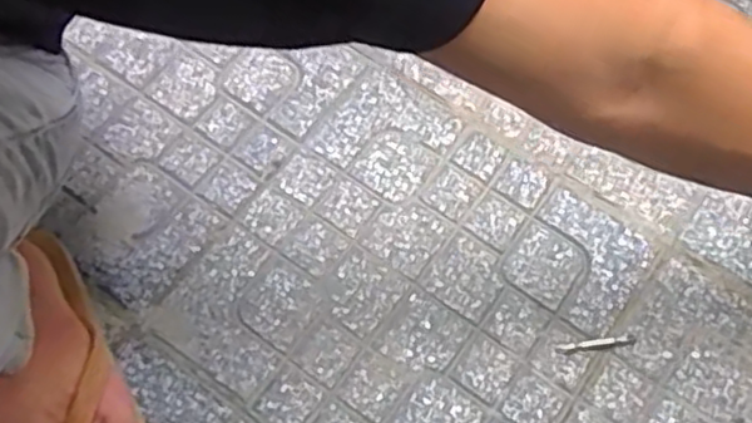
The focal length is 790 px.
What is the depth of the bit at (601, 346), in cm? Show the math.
Edges: (555, 350), (637, 339)
Actual span ≈ 6.3 cm
Span in pixels = √((637 - 555)² + (350 - 339)²) = 83 px
Distance = focal length · actual span / span in pixels = 790 · 6.3 / 83 = 60.0 cm
